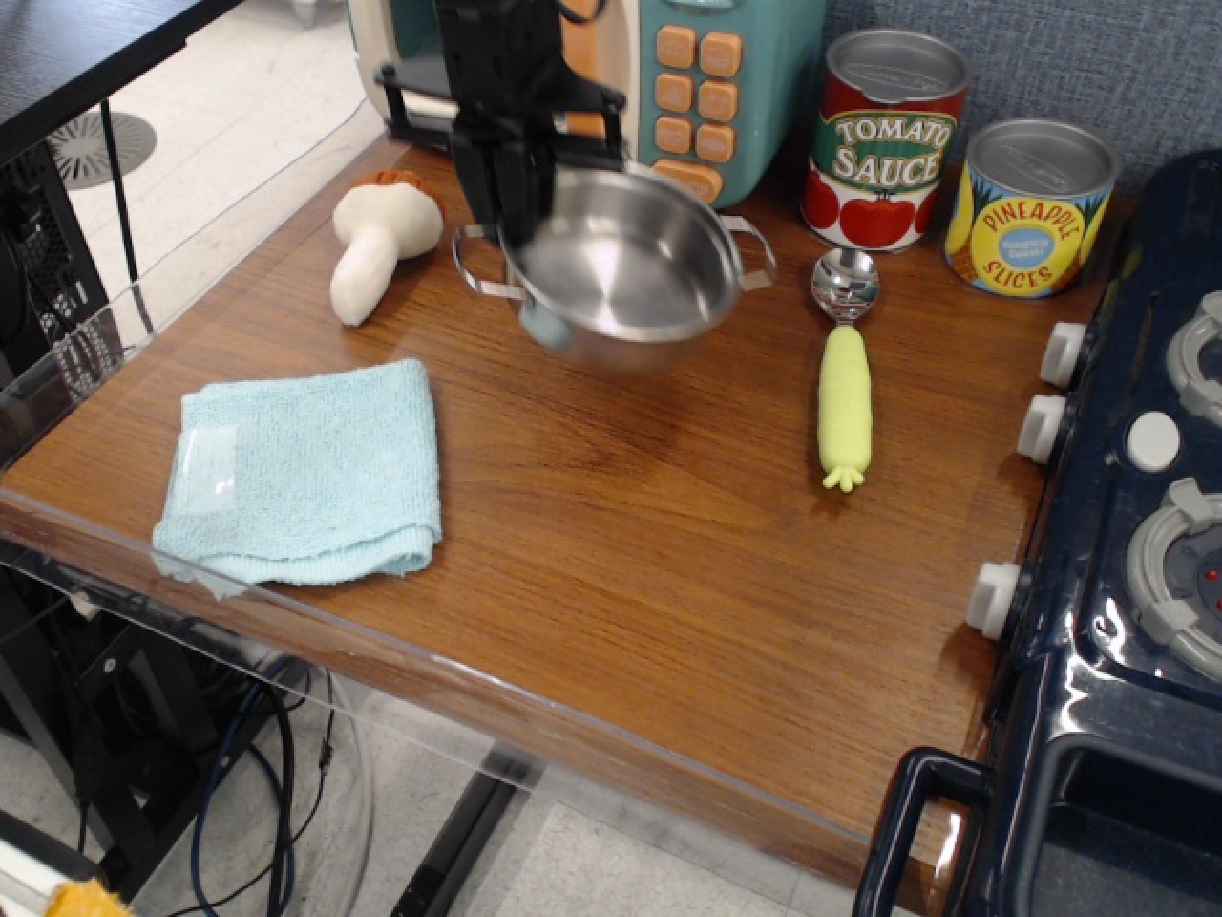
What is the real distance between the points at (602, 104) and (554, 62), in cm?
3.8
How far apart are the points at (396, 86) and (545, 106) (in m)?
0.063
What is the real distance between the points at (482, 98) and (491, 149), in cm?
2.7
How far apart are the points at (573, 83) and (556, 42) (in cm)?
2.2
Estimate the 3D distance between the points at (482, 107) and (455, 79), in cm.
1.4
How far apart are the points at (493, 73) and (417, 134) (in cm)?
5.5
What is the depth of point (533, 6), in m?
0.417
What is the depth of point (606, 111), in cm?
41.8
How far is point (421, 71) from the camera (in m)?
0.448
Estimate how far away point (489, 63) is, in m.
0.415
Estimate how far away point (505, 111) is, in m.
0.427
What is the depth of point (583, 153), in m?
0.437
